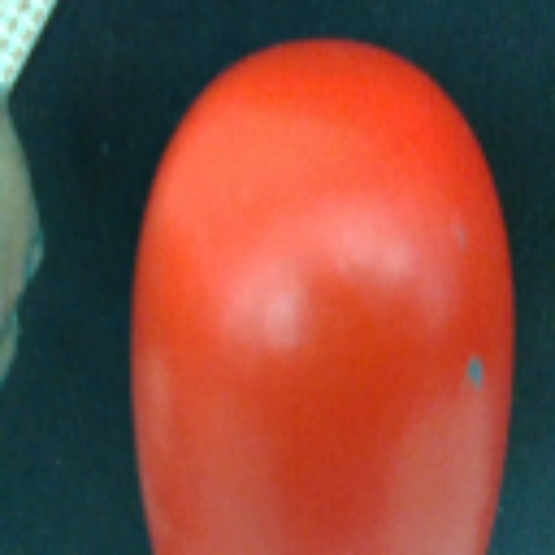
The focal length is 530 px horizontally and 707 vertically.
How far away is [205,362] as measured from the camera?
6.2 cm

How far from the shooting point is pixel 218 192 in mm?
62

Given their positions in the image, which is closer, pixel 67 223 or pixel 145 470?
pixel 145 470

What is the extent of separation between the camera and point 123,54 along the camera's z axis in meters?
0.09

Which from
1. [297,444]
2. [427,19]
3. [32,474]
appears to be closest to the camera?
[297,444]

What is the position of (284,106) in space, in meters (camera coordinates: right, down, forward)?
(0.001, -0.016, 0.063)

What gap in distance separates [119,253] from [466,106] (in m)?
0.07

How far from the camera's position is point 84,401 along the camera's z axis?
0.391 feet

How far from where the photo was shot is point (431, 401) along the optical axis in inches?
2.38

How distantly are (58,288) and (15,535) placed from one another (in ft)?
0.20

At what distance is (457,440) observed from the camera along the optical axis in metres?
0.06

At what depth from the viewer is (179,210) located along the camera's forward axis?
65 mm

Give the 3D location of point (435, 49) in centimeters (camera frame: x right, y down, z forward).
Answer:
(2.5, -2.8, 8.5)

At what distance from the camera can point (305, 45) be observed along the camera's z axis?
7.0cm

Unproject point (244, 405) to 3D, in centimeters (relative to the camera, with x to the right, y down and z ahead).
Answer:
(-0.4, 1.1, 6.1)

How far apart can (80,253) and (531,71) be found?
0.277ft

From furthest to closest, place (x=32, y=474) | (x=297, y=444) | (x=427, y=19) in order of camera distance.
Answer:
(x=32, y=474) > (x=427, y=19) > (x=297, y=444)

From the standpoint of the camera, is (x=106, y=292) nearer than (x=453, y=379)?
No

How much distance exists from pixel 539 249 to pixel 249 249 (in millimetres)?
67

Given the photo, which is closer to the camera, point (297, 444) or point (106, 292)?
point (297, 444)

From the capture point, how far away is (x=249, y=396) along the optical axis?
6.0 cm

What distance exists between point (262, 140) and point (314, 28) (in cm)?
3.0
